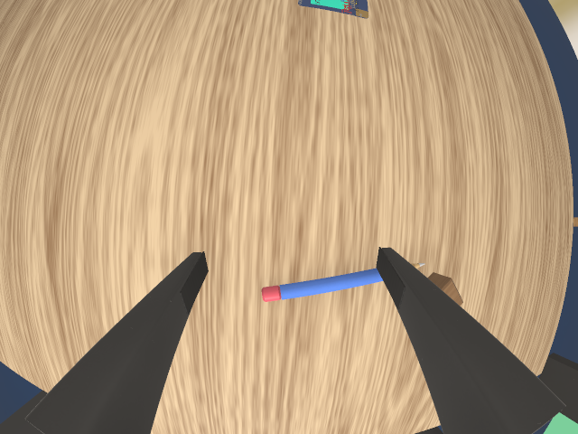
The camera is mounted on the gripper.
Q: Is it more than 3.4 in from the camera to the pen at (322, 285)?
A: yes
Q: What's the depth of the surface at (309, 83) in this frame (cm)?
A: about 13.9 cm
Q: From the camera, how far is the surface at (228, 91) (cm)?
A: about 13.5 cm
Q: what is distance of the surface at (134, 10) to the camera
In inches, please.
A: about 5.1 in
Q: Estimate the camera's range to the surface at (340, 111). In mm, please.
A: about 140 mm
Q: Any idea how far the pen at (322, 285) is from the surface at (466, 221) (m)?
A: about 0.113 m
